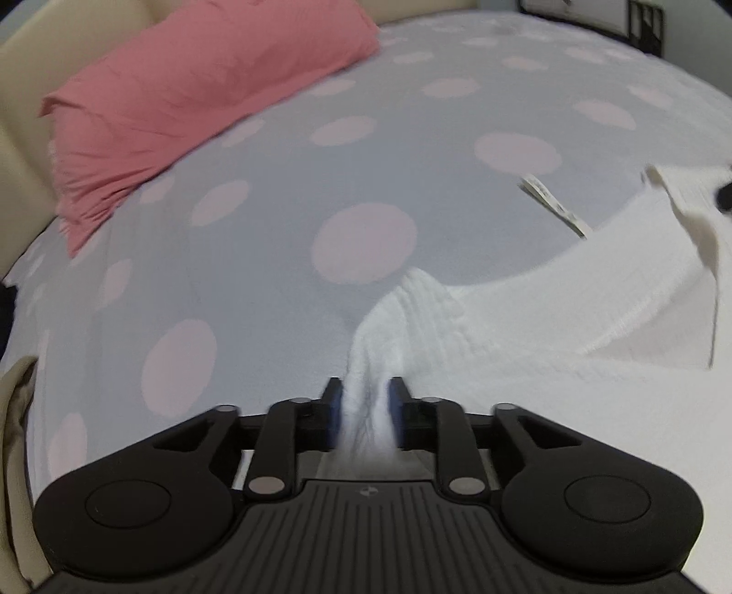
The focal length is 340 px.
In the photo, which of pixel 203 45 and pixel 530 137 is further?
pixel 203 45

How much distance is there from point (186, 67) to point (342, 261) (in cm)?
57.8

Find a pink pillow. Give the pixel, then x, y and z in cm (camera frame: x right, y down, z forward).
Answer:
(197, 95), at (-31.6, -38.0, 47.9)

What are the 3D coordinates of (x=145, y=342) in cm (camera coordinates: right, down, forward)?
(-18.3, 3.1, 23.3)

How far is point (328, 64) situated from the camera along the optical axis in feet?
1.745

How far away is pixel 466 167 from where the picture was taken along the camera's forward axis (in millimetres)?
247

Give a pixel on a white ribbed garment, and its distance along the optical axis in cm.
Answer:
(549,329), 14.7 cm

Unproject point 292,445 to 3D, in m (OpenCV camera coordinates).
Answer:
(-0.019, 0.034, 0.077)

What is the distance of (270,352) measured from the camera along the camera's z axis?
0.633 feet

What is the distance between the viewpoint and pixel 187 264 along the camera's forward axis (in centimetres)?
27.4

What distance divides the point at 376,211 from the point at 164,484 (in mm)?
219

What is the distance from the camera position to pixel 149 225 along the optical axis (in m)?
0.355

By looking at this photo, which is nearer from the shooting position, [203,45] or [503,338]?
[503,338]

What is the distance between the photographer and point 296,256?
0.774ft

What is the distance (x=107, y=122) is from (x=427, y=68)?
585 millimetres

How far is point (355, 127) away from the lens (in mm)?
338

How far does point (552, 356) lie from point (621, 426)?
0.154 feet

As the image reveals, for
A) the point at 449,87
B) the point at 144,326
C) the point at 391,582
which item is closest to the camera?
the point at 391,582

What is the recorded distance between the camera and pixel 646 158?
0.208 m
